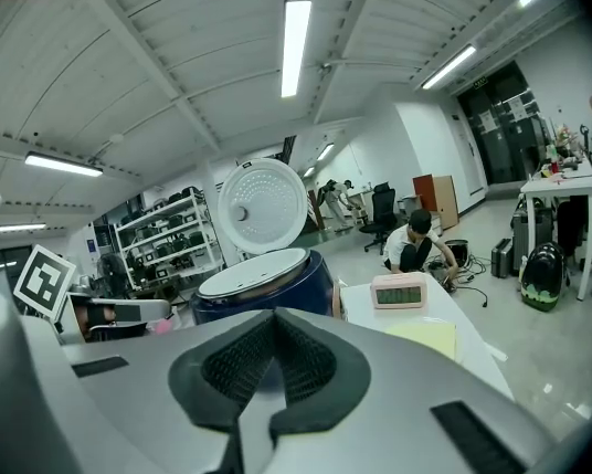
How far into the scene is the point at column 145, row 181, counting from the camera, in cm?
266.4
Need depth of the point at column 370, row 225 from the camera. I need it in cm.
283.8
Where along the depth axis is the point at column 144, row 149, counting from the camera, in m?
1.923
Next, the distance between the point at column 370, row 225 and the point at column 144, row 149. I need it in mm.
4148
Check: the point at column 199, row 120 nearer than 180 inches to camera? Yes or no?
yes
